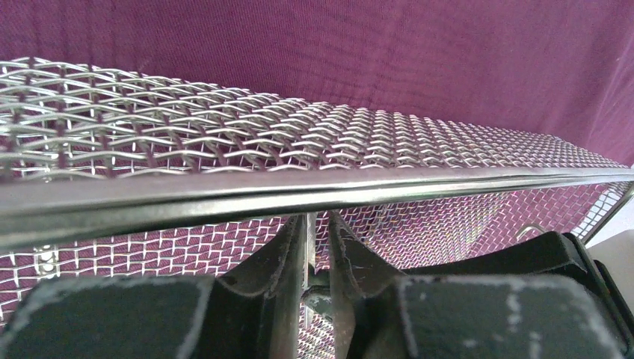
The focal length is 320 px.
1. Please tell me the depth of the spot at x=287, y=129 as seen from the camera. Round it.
roughly 3 inches
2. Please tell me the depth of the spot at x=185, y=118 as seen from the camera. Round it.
roughly 3 inches
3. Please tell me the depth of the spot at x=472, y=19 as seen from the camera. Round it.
roughly 6 inches
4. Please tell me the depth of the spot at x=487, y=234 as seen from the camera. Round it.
roughly 12 inches
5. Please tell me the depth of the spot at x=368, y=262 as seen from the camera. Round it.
roughly 3 inches
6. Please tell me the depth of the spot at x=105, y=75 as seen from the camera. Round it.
roughly 3 inches
